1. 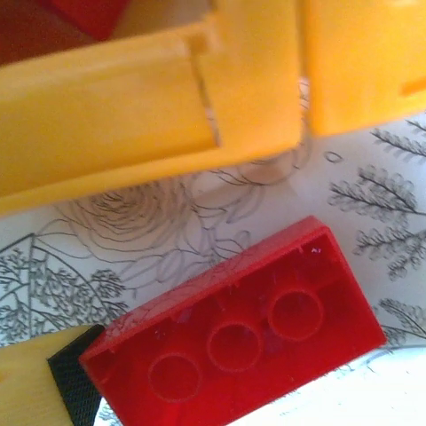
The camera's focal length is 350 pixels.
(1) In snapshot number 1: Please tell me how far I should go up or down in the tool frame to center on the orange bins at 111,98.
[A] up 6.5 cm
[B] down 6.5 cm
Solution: [A]
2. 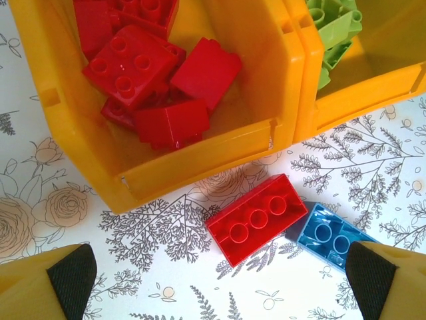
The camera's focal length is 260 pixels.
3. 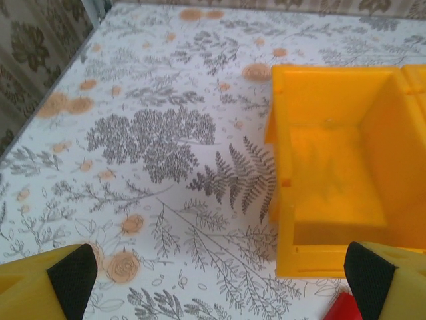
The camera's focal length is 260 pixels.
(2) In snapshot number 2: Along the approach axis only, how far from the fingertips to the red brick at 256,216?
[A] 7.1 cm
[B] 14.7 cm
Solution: [A]
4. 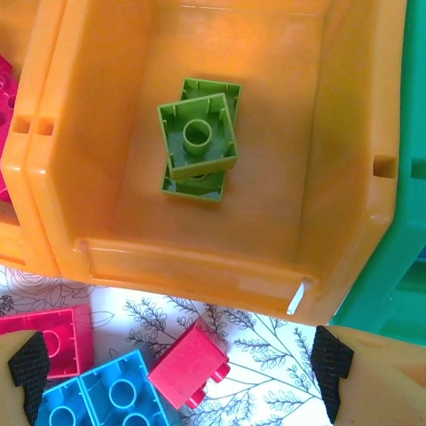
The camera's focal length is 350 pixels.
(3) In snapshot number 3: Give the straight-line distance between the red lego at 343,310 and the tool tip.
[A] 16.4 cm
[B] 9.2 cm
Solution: [A]
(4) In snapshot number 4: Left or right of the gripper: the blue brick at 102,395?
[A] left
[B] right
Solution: [A]
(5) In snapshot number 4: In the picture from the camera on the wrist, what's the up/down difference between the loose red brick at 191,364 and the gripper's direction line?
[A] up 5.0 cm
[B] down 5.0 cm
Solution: [B]
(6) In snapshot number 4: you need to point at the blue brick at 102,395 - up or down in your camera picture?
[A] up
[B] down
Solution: [B]
